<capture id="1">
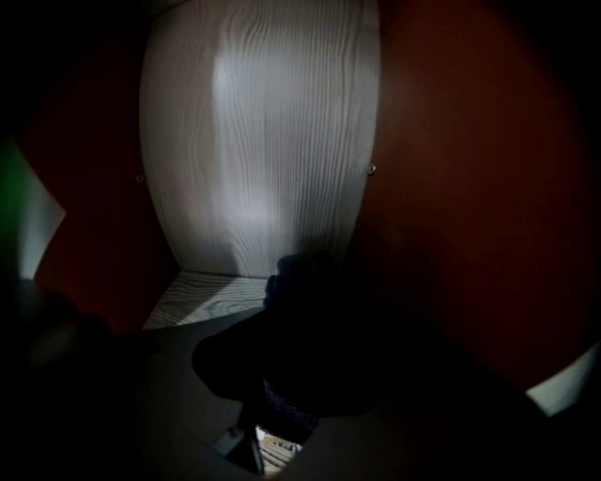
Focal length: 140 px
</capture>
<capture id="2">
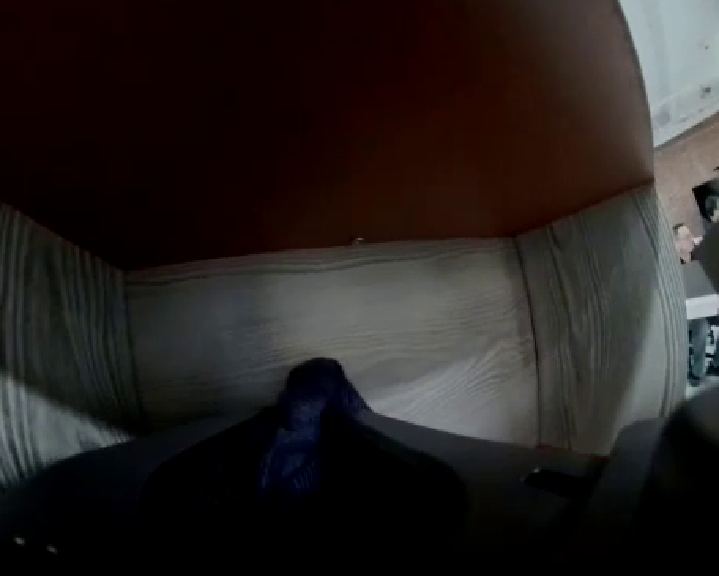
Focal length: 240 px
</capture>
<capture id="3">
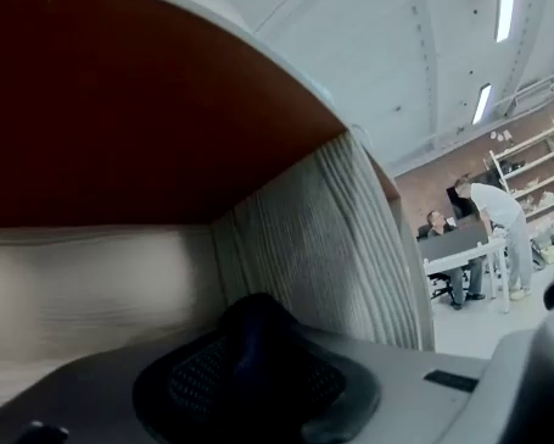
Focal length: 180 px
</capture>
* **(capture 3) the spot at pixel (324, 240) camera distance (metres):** 0.090
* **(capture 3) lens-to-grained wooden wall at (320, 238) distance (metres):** 0.091
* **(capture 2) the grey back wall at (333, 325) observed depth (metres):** 0.121
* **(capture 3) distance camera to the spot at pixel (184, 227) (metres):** 0.143
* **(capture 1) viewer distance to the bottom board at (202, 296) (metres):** 0.126
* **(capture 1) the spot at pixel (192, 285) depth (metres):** 0.136
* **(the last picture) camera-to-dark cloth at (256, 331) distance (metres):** 0.094
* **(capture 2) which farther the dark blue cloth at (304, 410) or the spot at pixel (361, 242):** spot at pixel (361, 242)
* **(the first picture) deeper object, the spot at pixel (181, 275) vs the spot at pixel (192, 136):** spot at pixel (181, 275)
